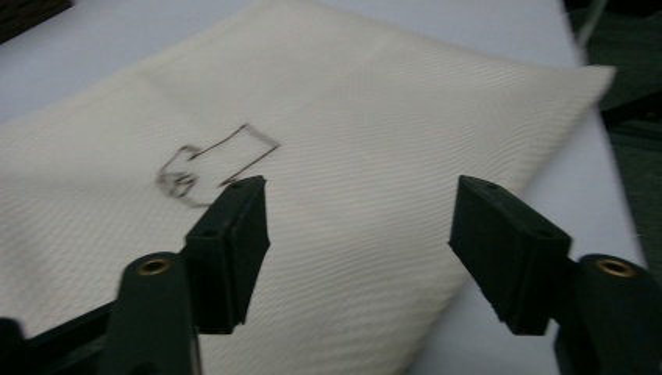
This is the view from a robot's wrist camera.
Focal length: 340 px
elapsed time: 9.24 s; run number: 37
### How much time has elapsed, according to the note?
9.24 s

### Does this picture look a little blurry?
Yes, the picture looks a little blurry.

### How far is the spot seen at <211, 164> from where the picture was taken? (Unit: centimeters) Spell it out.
Twenty centimetres.

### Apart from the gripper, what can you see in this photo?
There is a pale ridged cloth with a thin dark outline shape on it, a white tabletop, a dark object in the top left corner and a dark floor area on the right.

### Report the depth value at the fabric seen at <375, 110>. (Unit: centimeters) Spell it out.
Twenty-two centimetres.

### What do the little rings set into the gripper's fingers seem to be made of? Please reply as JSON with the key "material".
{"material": "brass-coloured metal"}

